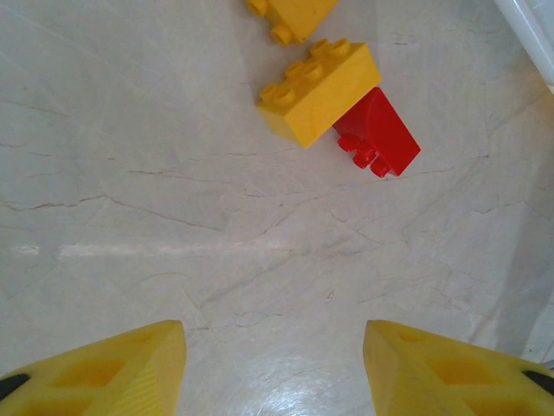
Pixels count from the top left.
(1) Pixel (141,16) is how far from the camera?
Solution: 132mm.
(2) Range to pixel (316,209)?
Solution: Somewhere near 207mm.
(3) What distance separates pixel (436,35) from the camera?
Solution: Close to 193mm.
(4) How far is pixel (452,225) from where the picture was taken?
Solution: 271mm.
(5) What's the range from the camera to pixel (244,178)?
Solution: The depth is 179mm.
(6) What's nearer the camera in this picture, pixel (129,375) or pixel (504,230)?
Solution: Pixel (129,375) sits closer.
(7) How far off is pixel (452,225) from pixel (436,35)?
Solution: Around 146mm.
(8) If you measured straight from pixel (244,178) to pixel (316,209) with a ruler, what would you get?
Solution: 53mm
